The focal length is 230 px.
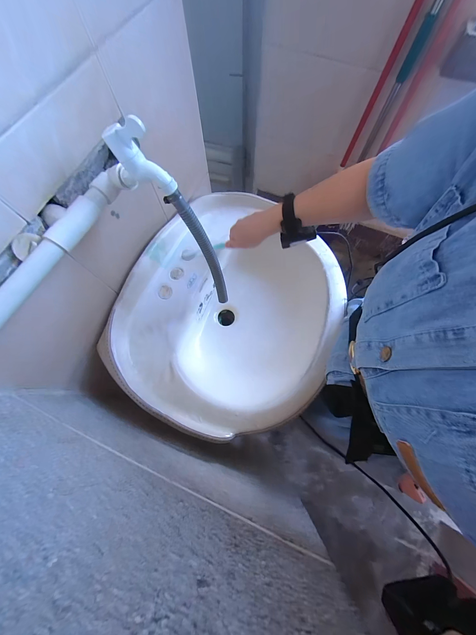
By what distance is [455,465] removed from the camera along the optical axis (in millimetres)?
161

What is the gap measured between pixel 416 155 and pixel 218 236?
1.309 ft

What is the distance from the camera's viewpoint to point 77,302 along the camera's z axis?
0.402m

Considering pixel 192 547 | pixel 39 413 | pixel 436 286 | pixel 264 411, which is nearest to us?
pixel 436 286

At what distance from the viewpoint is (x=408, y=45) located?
26.16 inches

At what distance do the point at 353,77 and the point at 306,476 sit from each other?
165.1 centimetres

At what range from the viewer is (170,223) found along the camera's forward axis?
1.632 feet

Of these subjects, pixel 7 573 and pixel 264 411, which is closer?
pixel 7 573

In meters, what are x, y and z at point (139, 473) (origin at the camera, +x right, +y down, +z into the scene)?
(-0.120, 0.191, 0.285)

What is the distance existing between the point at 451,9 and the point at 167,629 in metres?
1.243

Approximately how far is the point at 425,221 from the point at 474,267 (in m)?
0.097

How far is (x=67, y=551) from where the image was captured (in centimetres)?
15.3

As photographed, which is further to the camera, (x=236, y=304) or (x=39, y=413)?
(x=236, y=304)

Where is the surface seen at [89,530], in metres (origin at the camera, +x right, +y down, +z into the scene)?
(-0.112, 0.161, 0.176)

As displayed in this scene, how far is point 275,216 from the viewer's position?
41.7 cm

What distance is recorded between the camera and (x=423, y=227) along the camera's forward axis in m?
0.236

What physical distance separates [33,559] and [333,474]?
1.270 m

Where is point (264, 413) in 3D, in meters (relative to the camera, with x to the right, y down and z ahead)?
(0.052, 0.185, 0.444)

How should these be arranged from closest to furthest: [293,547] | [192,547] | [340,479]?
[192,547], [293,547], [340,479]

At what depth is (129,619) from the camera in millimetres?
131

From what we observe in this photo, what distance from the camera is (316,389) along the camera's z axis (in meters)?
0.462

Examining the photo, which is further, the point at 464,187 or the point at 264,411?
the point at 264,411

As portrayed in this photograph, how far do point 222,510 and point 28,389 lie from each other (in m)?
0.345
